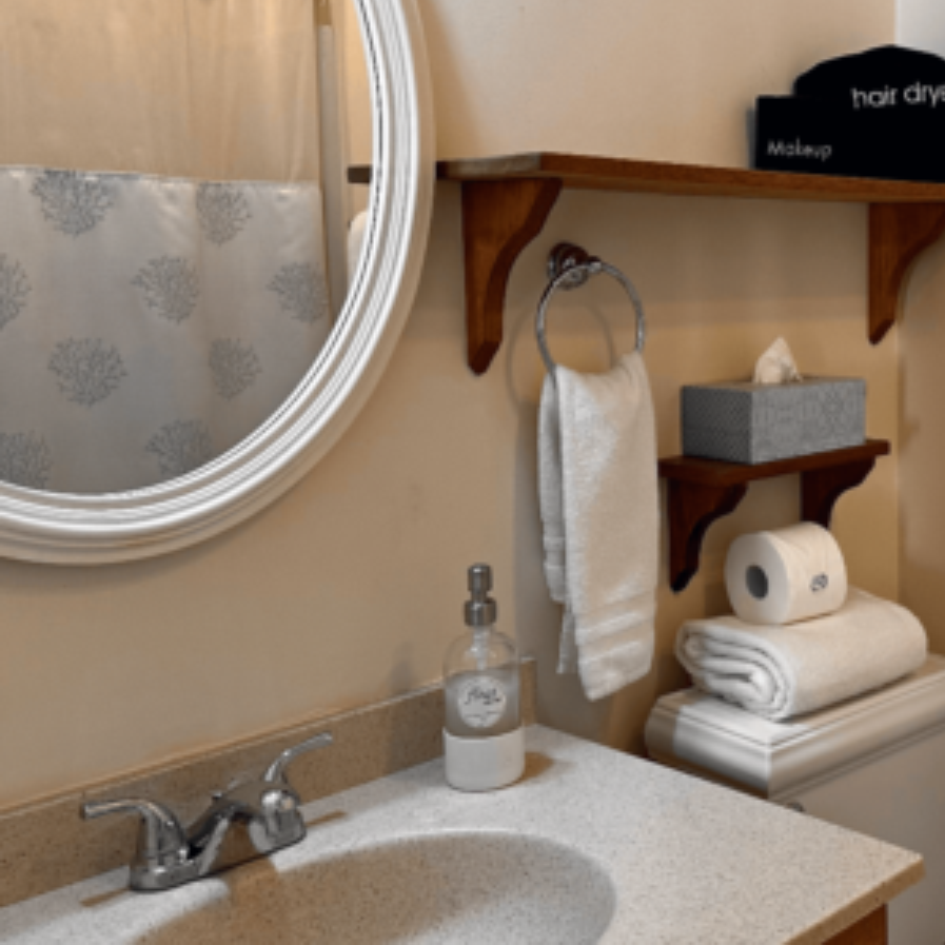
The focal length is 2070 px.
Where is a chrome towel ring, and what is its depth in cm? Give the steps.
Location: (576, 276)
Edges: (551, 279), (643, 314)
Span in pixels = √((643 − 551)² + (314 − 279)²) = 98 px
True span ≈ 11.6 cm
Distance = focal length × true span ÷ span in pixels = 2070 × 11.6 ÷ 98 = 245.0 cm
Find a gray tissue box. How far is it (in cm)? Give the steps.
Location: (772, 418)
Edges: (684, 428), (864, 412)
Span in pixels = √((864 − 684)² + (428 − 412)²) = 181 px
True span ≈ 22.5 cm
Distance = focal length × true span ÷ span in pixels = 2070 × 22.5 ÷ 181 = 257.3 cm
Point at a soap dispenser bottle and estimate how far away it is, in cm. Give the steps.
Location: (481, 696)
Edges: (478, 567), (485, 788)
Span in pixels = √((485 − 478)² + (788 − 567)²) = 221 px
True span ≈ 24.5 cm
Distance = focal length × true span ÷ span in pixels = 2070 × 24.5 ÷ 221 = 229.5 cm
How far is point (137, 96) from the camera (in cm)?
210.6
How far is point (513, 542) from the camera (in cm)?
246.2
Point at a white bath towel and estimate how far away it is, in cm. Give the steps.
Location: (602, 519)
Edges: (595, 377), (608, 693)
Span in pixels = √((608 − 595)² + (693 − 377)²) = 316 px
True span ≈ 37.1 cm
Distance = focal length × true span ÷ span in pixels = 2070 × 37.1 ÷ 316 = 243.0 cm
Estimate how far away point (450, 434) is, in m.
2.387
